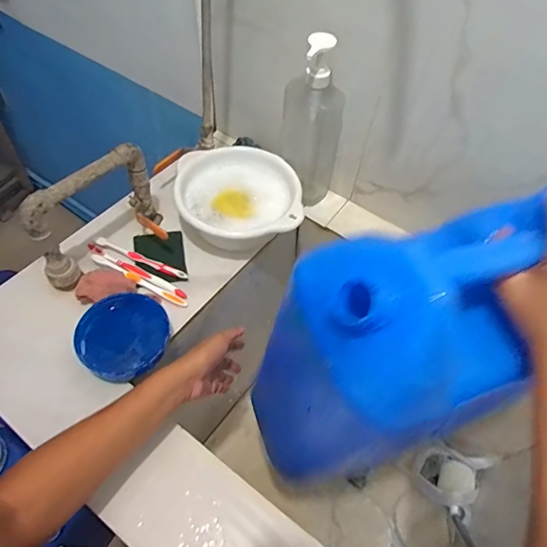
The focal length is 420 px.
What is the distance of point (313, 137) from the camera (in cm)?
69.4

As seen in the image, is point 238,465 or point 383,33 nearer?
point 383,33

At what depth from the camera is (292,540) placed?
487 millimetres

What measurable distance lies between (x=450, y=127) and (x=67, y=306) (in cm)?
63.2

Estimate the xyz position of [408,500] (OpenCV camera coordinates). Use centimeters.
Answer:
(28.0, 47.0, 87.5)

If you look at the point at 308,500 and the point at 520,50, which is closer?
the point at 520,50

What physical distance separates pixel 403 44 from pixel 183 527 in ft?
2.162

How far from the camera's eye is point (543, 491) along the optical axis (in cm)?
29.2

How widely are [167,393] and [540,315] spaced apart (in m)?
0.385

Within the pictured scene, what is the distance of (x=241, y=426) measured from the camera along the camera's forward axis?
0.959 m

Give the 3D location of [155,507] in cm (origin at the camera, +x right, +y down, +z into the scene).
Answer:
(-13.9, 27.6, 50.0)

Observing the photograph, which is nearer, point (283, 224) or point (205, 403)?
point (283, 224)

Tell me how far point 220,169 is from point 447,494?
0.782m

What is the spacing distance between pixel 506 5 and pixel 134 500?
715 millimetres

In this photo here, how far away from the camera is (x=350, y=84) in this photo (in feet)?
2.069

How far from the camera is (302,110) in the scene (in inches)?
26.44

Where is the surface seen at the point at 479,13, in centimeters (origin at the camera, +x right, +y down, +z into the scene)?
(24.2, -30.5, 49.6)

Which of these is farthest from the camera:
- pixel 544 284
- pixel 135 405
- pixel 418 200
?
pixel 418 200

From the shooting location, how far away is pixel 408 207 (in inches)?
29.16

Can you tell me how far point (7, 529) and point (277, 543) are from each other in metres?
0.278

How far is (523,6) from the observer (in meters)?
0.473

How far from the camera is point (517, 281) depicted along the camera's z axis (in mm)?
324

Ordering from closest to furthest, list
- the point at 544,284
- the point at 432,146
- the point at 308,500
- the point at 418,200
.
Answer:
the point at 544,284
the point at 432,146
the point at 418,200
the point at 308,500
